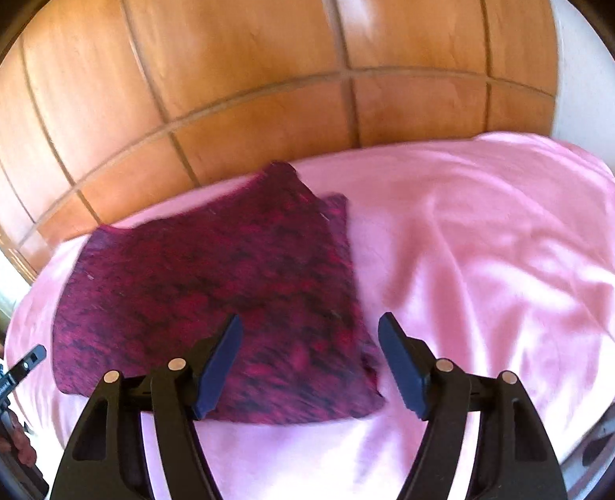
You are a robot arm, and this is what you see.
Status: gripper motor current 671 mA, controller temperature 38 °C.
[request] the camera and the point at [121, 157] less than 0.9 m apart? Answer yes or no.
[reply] yes
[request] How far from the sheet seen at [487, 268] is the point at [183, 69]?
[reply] Around 0.572 m, point to point.
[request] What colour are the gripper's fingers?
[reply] The gripper's fingers are black with blue inner pads.
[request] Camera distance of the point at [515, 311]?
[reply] I'd estimate 0.189 m.
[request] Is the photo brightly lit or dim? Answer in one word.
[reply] Bright
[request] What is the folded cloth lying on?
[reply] It is lying on a surface covered with a smooth pink sheet.
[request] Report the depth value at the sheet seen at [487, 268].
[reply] Its depth is about 0.227 m.
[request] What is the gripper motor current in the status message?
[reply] 671 mA
